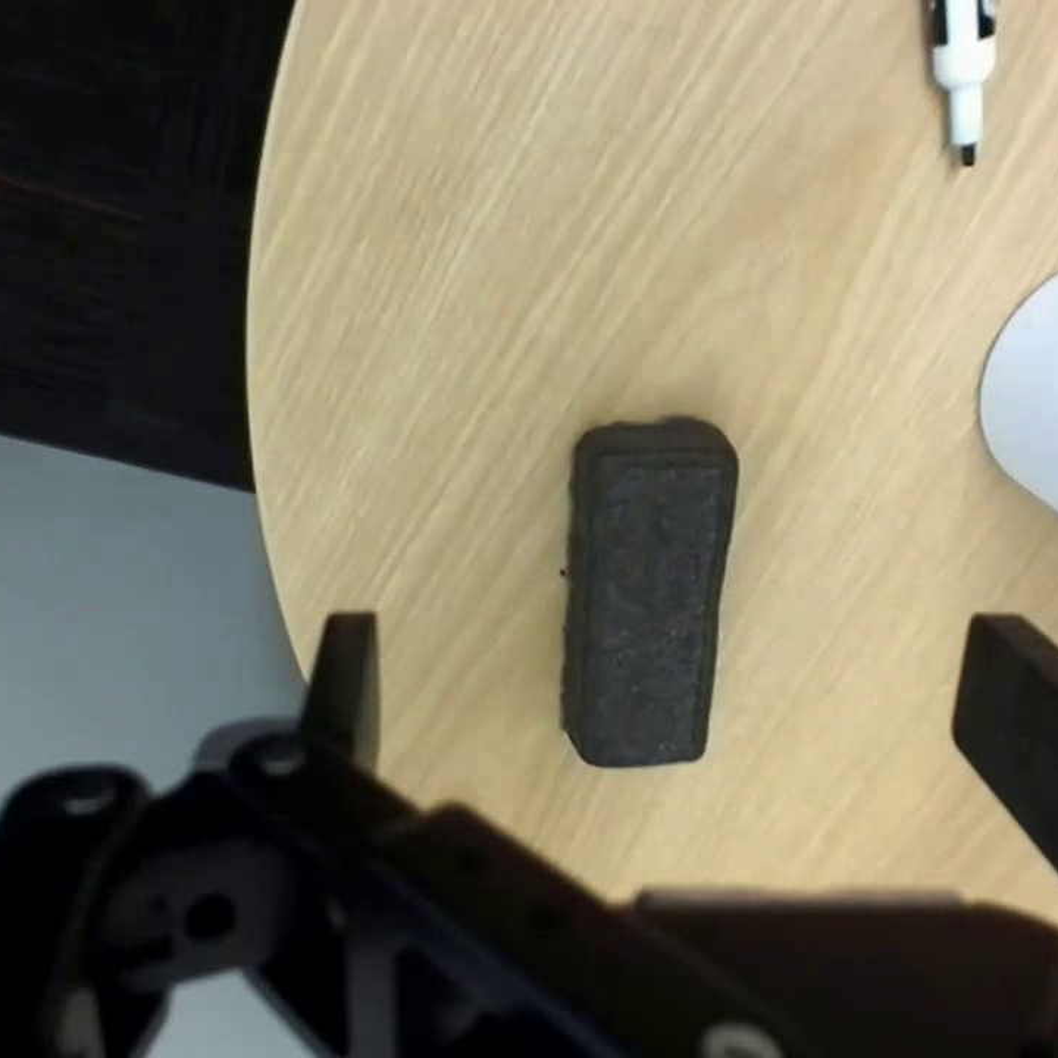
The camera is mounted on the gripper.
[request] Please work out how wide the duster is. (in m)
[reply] 0.050 m
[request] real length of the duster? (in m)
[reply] 0.124 m
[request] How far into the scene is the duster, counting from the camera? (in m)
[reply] 0.355 m
